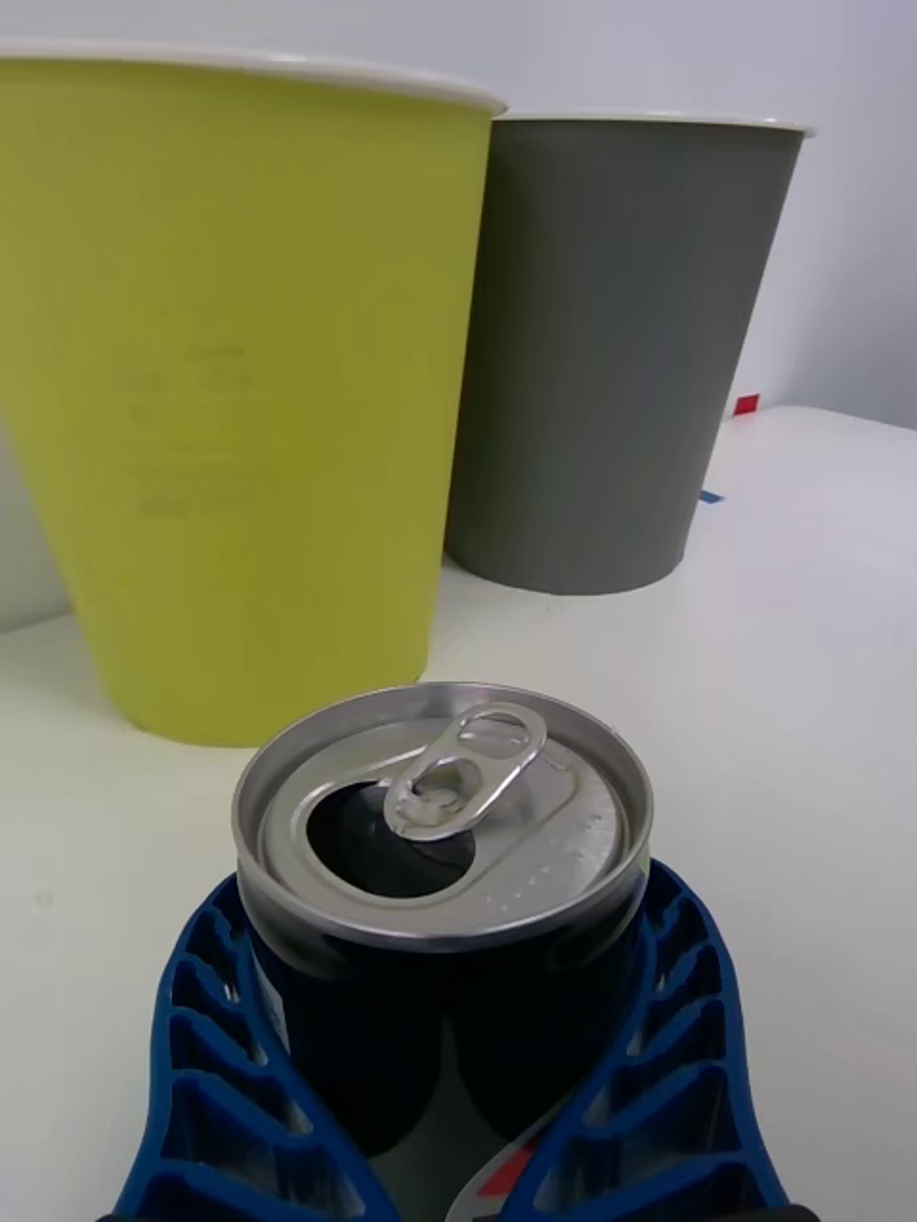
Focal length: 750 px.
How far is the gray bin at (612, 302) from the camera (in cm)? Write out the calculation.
Real span ≈ 22.8 cm
Opposite edges: (595, 593), (649, 121)
Span in pixels = √((649 − 595)² + (593 − 121)²) = 475 px
Distance = focal length × real span ÷ span in pixels = 750 × 22.8 ÷ 475 = 36.0 cm
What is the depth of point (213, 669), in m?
0.291
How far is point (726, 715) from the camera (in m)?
0.334
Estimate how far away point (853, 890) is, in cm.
24.9
